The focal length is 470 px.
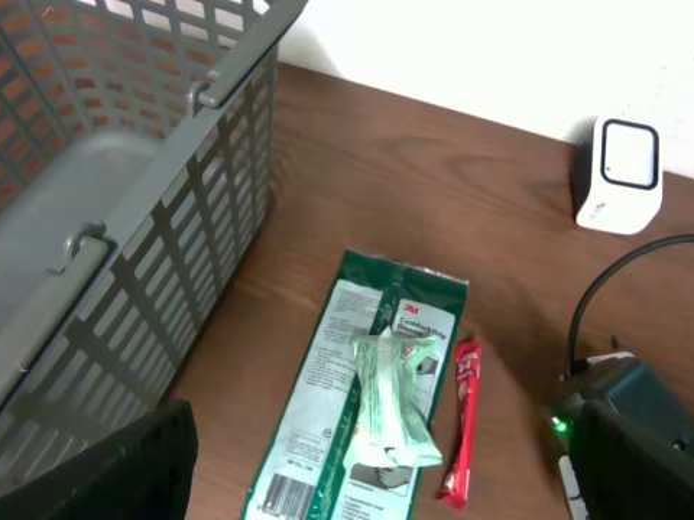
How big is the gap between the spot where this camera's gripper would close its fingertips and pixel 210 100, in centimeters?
20.7

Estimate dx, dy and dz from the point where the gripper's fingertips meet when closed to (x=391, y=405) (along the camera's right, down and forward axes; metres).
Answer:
(0.032, 0.089, 0.300)

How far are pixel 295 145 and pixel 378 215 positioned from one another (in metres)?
0.146

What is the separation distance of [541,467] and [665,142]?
0.464 meters

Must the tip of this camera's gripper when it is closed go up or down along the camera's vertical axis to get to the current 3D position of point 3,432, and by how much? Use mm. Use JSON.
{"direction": "down", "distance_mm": 39}

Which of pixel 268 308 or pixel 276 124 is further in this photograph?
pixel 276 124

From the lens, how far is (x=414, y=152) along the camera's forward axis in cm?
61.4

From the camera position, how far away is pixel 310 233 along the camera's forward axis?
0.541 meters

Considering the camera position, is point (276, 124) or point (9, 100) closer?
point (9, 100)

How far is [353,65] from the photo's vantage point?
652 mm

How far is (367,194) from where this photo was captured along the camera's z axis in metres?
0.575

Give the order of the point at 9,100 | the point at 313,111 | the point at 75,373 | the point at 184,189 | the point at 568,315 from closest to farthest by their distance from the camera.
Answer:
the point at 75,373 → the point at 184,189 → the point at 9,100 → the point at 568,315 → the point at 313,111

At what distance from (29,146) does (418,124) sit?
44.9cm

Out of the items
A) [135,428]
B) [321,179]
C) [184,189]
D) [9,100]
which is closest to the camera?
[135,428]

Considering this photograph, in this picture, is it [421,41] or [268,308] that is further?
[421,41]

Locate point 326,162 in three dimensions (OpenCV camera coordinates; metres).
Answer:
(-0.025, -0.123, 0.595)

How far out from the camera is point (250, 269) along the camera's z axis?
513 mm

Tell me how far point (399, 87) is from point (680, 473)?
657 millimetres

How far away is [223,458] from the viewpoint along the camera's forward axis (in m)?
0.417

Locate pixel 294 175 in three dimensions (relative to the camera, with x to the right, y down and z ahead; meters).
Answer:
(-0.063, -0.103, 0.581)

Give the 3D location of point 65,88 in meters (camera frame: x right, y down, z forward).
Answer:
(-0.284, -0.174, 0.493)

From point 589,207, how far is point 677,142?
187mm

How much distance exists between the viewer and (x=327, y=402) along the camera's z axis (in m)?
0.432

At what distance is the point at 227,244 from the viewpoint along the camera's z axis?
40.5 cm

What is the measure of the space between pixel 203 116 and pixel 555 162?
1.714 feet

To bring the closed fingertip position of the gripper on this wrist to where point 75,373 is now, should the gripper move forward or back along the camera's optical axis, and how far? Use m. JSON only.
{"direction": "forward", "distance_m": 0.147}

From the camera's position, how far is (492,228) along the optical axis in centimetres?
56.1
